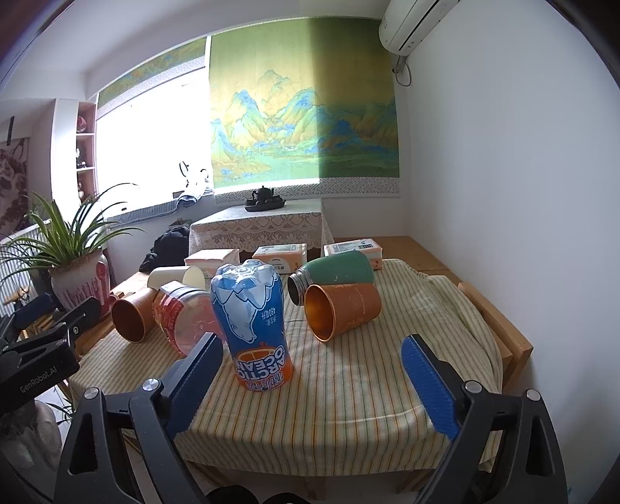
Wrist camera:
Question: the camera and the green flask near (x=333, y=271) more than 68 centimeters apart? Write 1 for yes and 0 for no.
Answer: 0

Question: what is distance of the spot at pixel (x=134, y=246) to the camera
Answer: 194.2 centimeters

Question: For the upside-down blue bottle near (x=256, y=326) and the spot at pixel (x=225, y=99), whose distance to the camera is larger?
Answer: the spot at pixel (x=225, y=99)

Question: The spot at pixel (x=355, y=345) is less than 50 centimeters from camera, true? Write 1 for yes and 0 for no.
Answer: 1

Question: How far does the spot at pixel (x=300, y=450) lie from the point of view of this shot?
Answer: 16.1 centimeters

